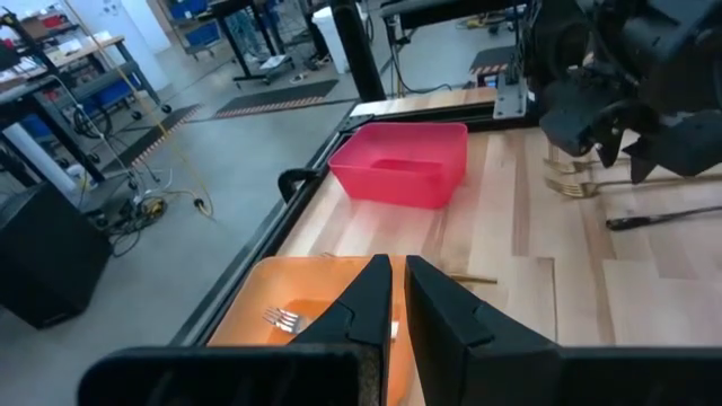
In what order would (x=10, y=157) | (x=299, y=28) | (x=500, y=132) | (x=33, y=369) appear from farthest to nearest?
(x=299, y=28) → (x=10, y=157) → (x=33, y=369) → (x=500, y=132)

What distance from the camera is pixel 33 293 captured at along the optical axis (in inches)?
73.56

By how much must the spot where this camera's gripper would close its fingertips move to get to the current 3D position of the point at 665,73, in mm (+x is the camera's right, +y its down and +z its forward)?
(191, -108, 132)

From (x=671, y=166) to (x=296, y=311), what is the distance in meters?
0.399

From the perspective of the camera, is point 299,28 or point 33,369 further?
point 299,28

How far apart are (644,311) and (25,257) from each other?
8.028 ft

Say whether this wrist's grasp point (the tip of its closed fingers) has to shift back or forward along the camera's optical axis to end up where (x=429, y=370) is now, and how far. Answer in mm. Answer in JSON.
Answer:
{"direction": "back", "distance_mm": 31}

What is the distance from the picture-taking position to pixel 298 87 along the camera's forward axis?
400.1 cm

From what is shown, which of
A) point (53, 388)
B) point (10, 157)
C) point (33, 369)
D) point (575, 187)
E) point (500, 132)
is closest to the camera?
point (575, 187)

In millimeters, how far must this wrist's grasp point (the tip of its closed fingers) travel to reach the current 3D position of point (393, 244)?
371

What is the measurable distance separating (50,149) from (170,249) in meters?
2.196

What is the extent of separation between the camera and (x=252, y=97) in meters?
4.232

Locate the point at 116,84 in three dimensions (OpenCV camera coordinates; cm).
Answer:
(-276.2, -136.5, 403.9)

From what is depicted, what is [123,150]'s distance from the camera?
386.6cm

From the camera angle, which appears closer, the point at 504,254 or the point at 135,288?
the point at 504,254

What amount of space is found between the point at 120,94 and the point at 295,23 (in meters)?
2.362

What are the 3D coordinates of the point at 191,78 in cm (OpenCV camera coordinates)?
(-267.3, -197.6, 561.1)

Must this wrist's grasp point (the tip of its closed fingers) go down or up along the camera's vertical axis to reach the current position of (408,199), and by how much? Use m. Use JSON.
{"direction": "up", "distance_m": 0.029}

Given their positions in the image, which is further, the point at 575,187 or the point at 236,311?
the point at 575,187

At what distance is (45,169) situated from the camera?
298.1 centimetres

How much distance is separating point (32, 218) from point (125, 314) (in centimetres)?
72.8

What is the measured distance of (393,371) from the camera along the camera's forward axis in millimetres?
334

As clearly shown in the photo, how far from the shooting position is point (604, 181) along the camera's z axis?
0.452 m

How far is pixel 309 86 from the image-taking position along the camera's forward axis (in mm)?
3917

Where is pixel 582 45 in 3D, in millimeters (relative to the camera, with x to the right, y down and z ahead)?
(299, -220, 496)

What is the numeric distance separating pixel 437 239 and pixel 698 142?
0.860 feet

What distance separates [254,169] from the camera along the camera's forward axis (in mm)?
2772
